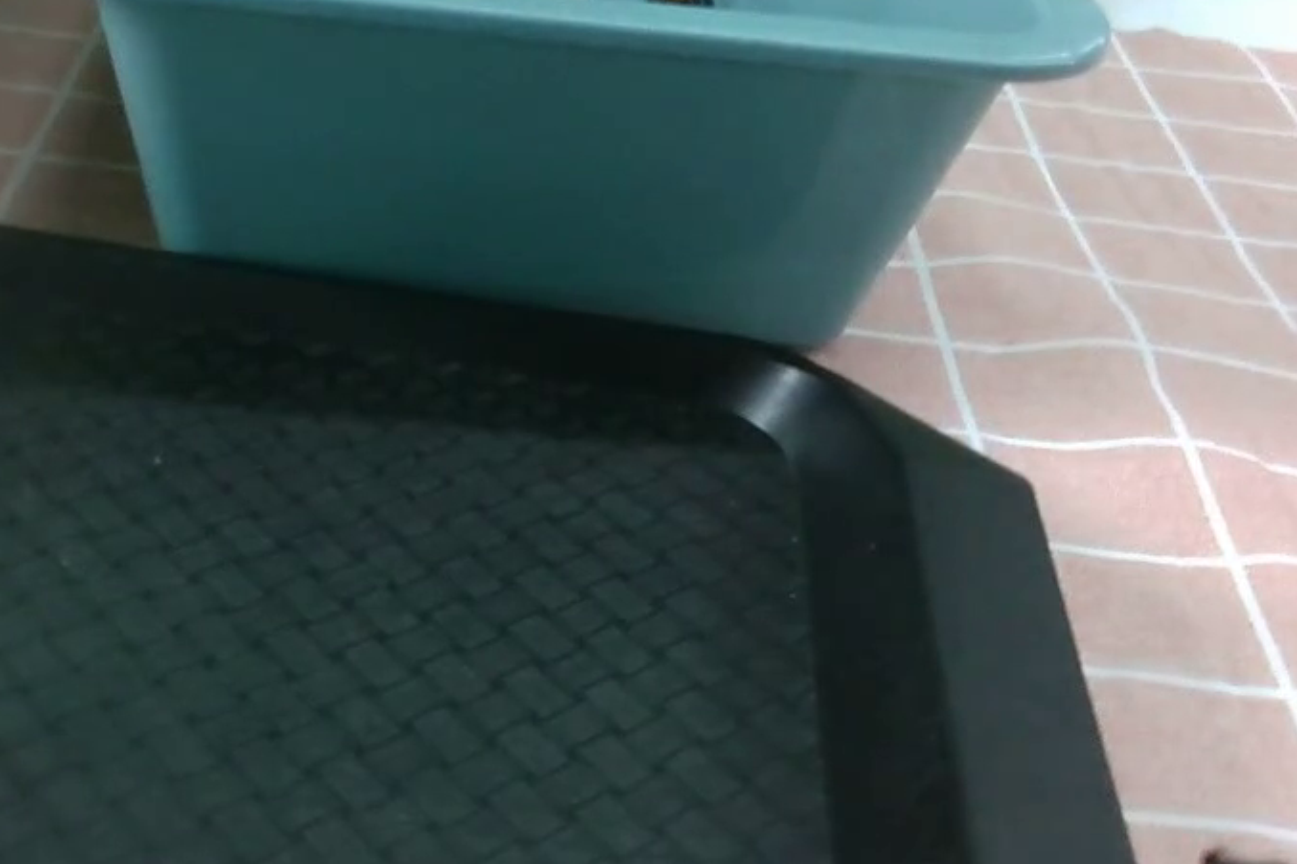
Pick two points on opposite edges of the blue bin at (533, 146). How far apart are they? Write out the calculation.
Physical size ≈ 18.5 cm
Edge pixels: (119, 86), (1002, 86)
Size in the image = 1002 − 119 = 883 px
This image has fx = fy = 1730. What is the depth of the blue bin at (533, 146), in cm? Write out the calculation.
Depth = focal length × physical size ÷ size in the image = 1730 × 18.5 ÷ 883 = 36.2 cm
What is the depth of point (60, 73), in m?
0.49
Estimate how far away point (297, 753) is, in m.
0.30
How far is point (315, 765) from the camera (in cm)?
29.5
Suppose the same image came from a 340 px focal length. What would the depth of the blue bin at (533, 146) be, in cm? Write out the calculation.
Depth = focal length × physical size ÷ size in the image = 340 × 18.5 ÷ 883 = 7.1 cm
